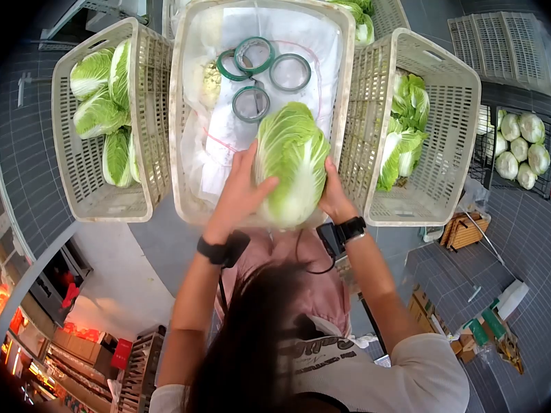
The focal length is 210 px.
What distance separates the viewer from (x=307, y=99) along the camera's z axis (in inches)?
17.75

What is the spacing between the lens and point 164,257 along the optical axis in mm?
1629

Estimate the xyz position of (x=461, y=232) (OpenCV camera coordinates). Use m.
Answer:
(1.625, 0.219, 1.308)

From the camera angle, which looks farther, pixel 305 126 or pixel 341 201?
pixel 341 201

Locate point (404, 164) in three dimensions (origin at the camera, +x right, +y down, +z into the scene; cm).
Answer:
(57.0, -19.0, 79.9)

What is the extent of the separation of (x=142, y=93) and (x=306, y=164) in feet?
1.675

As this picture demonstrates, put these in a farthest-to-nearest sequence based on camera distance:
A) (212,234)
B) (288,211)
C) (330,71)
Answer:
(330,71), (288,211), (212,234)

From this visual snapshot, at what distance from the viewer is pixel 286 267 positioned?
21.9 centimetres

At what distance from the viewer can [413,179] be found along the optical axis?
2.854 ft

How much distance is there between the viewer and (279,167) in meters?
0.339

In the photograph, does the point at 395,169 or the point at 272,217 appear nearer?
the point at 272,217

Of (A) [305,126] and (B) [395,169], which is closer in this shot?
(A) [305,126]

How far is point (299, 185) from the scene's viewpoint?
1.178 ft

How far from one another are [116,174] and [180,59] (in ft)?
1.860

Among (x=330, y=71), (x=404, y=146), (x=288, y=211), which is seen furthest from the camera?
(x=404, y=146)

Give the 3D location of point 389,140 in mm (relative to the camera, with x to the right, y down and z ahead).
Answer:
(476, -281, 772)

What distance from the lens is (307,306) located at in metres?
0.407

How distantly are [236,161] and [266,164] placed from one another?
0.054 metres

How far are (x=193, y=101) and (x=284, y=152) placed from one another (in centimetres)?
28.9

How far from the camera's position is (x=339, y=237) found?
410 mm

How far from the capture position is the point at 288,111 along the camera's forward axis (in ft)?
1.080

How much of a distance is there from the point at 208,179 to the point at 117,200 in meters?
0.427

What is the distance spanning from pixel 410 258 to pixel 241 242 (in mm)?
1995
